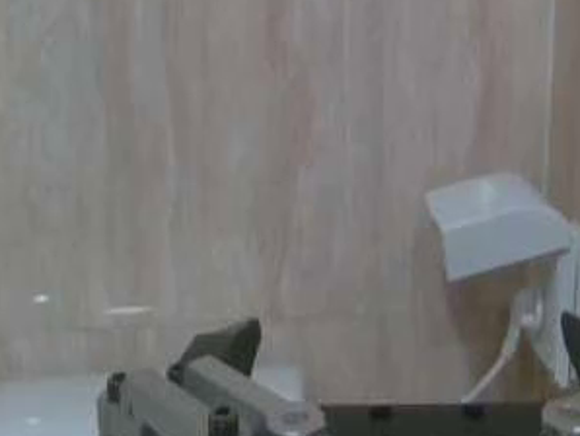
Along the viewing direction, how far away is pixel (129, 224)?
Around 65.6 centimeters.
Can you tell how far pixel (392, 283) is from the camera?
Around 65.6 centimeters.
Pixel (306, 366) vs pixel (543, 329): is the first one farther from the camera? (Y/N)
Y.
